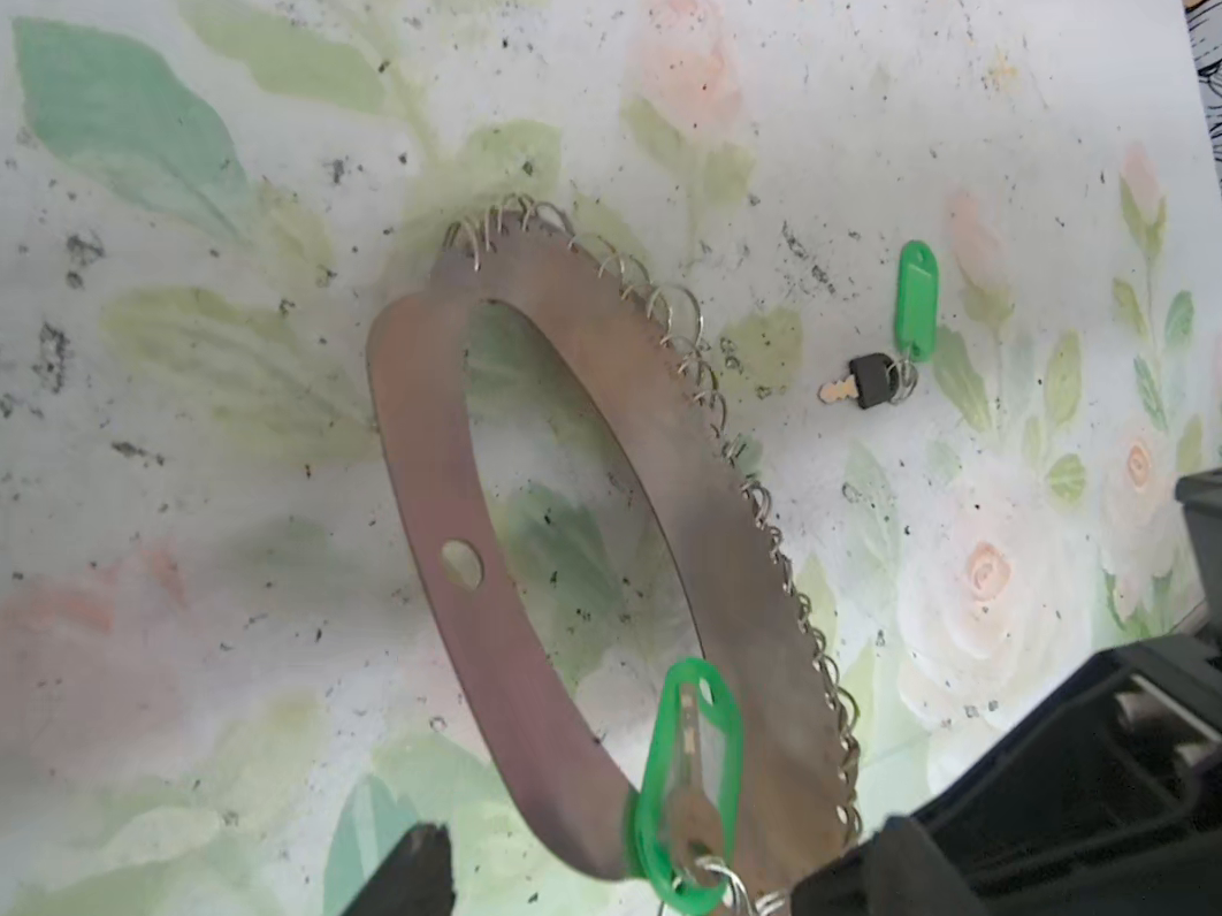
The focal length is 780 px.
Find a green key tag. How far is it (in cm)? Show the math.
Position in the image: (918, 268)
Edge pixels: (917, 241), (917, 360)
Apparent size = 360 - 241 = 119 px
Real size ≈ 4.8 cm
Distance = focal length × real size / apparent size = 780 × 4.8 / 119 = 31.5 cm
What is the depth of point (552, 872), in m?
0.204
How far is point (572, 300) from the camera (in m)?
0.218
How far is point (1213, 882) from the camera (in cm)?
10.0
